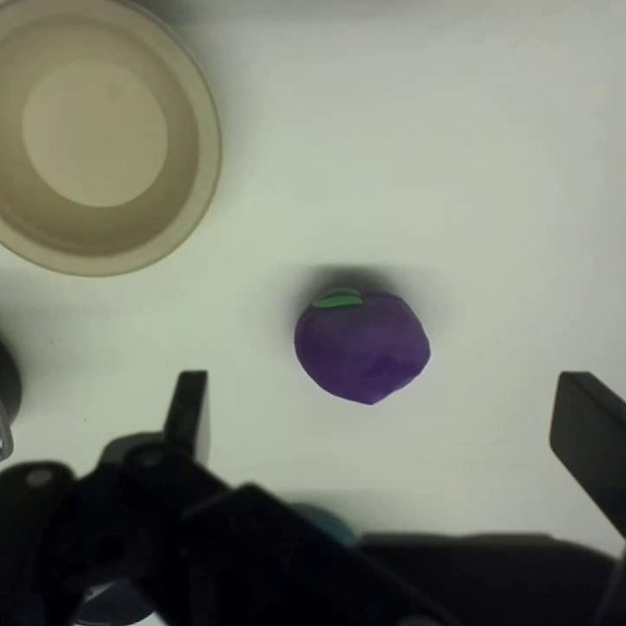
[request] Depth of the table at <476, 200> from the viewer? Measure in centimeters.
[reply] 40.5 cm
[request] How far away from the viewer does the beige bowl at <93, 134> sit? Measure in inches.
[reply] 15.2 in
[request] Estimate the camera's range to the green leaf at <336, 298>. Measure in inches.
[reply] 15.7 in
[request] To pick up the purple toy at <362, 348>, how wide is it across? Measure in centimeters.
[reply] 7.8 cm
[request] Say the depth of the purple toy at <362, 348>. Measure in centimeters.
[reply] 37.7 cm
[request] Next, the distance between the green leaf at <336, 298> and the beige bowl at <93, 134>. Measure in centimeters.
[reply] 18.0 cm
